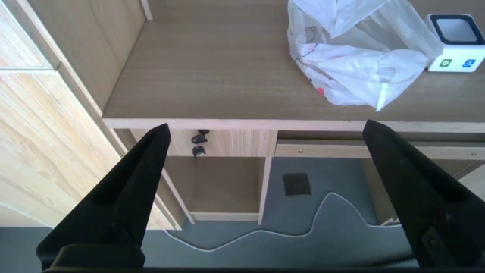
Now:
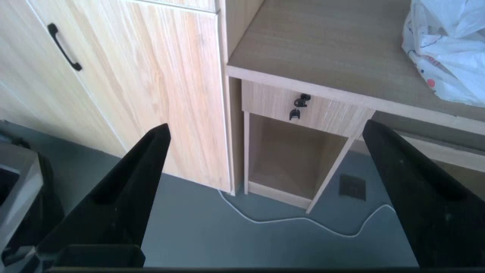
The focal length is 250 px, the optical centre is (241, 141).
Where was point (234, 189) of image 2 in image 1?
[178, 224]
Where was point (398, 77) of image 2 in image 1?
[291, 89]
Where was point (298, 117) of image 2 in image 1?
[203, 152]
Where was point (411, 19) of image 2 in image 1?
[291, 25]
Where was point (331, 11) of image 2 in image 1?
[217, 26]
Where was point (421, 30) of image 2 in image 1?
[299, 39]
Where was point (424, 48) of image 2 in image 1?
[305, 57]
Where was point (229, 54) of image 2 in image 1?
[101, 104]
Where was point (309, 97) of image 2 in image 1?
[207, 131]
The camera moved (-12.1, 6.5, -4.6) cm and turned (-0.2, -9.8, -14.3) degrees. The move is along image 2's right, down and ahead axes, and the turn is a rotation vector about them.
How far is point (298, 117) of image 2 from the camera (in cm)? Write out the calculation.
In image 1: (203, 152)
Lens distortion: small
Without the rotation = (203, 152) rotated by (0.2, 9.8, 14.3) degrees = (244, 147)
Shift in x = 244 - 298 = -54 px
Pixels from centre = 244 - 241 = 3 px
Depth = (focal length · move right - pixels from centre · move ahead) / shift = (250 · (-12.1) - 3 · (-4.6)) / (-54) = (-3025 - (-13.8)) / (-54) = -3011.2 / (-54) = 55.8 cm
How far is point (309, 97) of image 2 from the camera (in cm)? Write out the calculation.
In image 1: (207, 131)
Lens distortion: small
Without the rotation = (207, 131) rotated by (0.2, 9.8, 14.3) degrees = (253, 127)
Shift in x = 253 - 309 = -56 px
Pixels from centre = 253 - 241 = 12 px
Depth = (focal length · move right - pixels from centre · move ahead) / shift = (250 · (-12.1) - 12 · (-4.6)) / (-56) = (-3025 - (-55.2)) / (-56) = -2969.8 / (-56) = 53.0 cm
